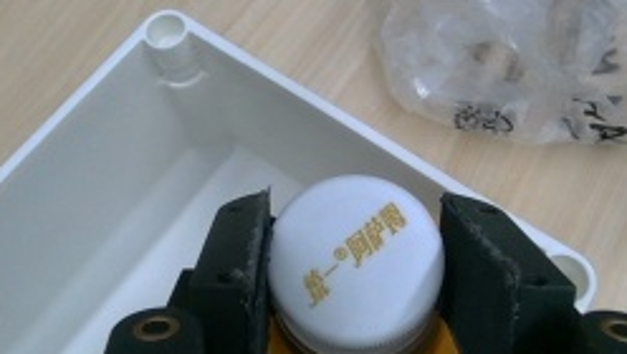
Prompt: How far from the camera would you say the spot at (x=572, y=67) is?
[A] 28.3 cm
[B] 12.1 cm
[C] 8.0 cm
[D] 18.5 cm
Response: [A]

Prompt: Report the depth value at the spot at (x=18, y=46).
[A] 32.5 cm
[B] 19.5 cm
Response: [A]

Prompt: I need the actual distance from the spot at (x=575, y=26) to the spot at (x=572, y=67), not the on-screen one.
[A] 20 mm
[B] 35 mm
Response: [A]

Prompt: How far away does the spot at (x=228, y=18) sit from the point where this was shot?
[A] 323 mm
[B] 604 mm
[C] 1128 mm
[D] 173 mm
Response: [A]

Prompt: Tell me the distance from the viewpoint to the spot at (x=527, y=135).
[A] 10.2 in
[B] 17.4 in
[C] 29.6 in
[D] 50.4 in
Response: [A]

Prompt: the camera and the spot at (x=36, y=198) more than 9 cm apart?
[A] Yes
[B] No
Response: [A]

